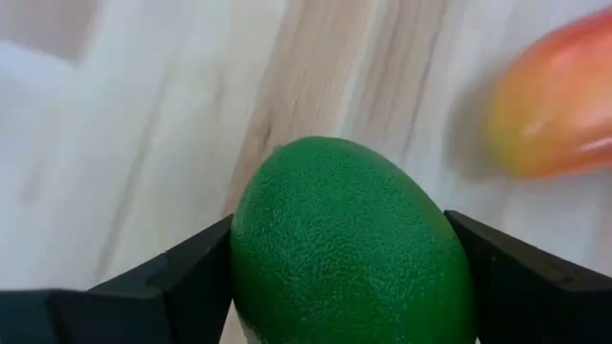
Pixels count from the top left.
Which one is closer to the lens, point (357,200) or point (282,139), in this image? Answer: Point (357,200)
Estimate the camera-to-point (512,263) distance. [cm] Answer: 7.1 cm
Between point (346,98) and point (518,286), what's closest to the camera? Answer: Point (518,286)
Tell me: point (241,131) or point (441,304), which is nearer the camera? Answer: Point (441,304)
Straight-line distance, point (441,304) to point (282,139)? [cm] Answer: 10.1 cm
